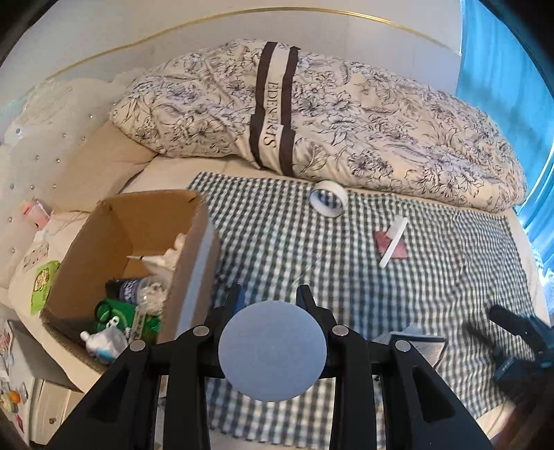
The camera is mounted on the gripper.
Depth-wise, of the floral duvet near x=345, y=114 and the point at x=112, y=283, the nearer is the point at x=112, y=283.
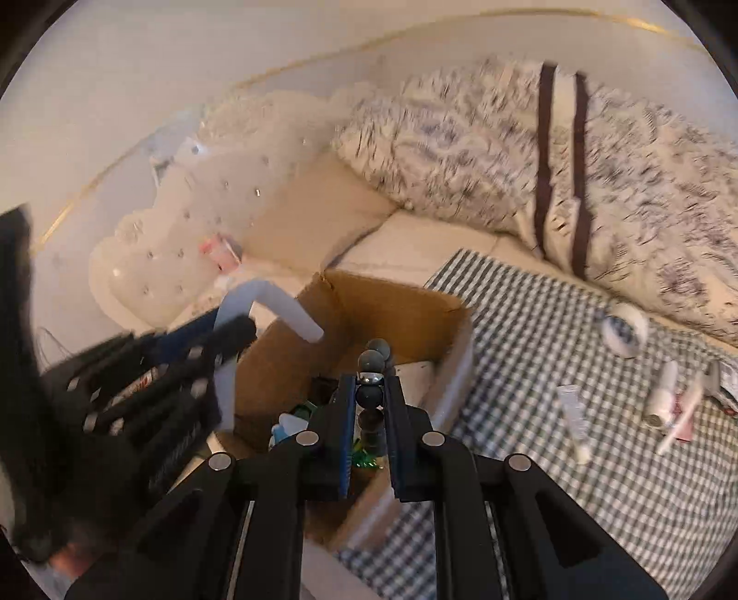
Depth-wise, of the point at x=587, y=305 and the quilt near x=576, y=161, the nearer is the point at x=587, y=305.
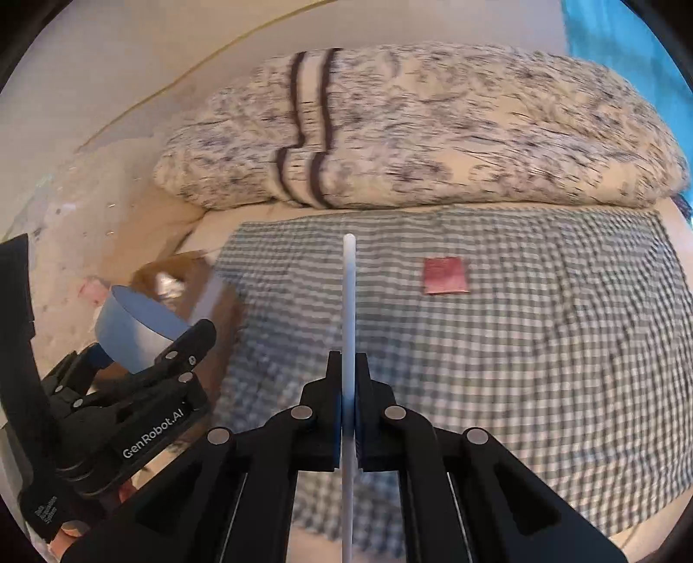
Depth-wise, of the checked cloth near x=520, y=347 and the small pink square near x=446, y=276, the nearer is the checked cloth.
